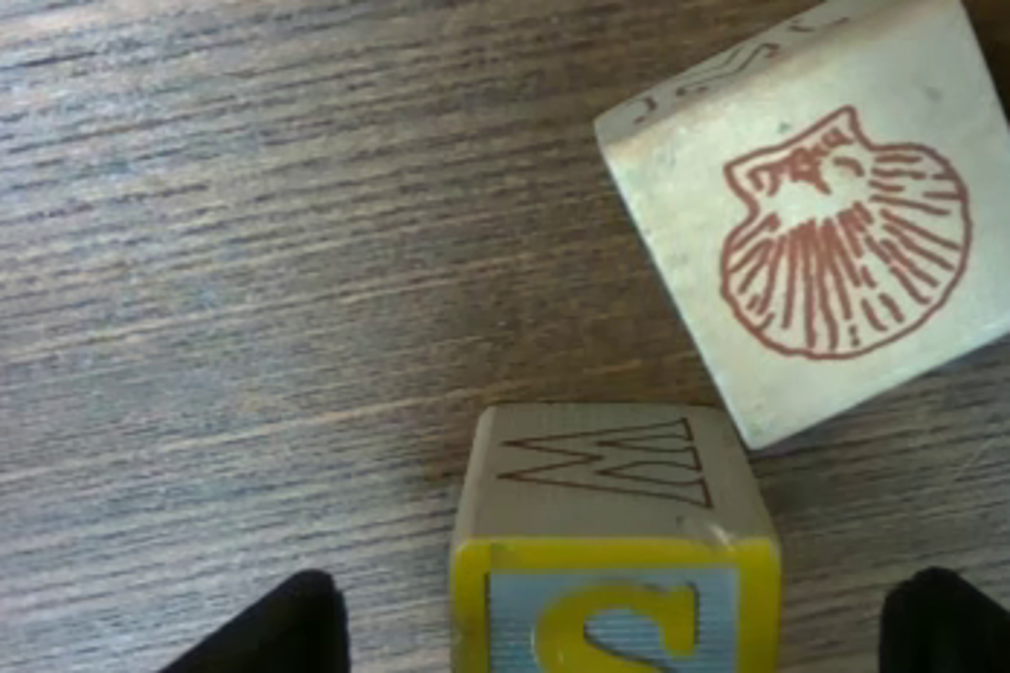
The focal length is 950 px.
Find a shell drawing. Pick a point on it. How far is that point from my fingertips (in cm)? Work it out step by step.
Where the fingertips would meet: at (623, 620), depth ≈ 9.5 cm
Shell drawing: at (846, 250), depth ≈ 7.7 cm
Forward = object depth − fingertip depth = 7.7 − 9.5 = -1.8 cm
Right of the fingertips ≈ 1.8 cm
Down from the fingertips ≈ -3.7 cm
Total distance = √(forward² + right² + down²) = √((-1.8)² + 1.8² + (-3.7)²) = 4.5 cm
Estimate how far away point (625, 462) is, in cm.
9.5
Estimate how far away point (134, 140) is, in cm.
10.1
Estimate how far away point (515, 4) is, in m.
0.099
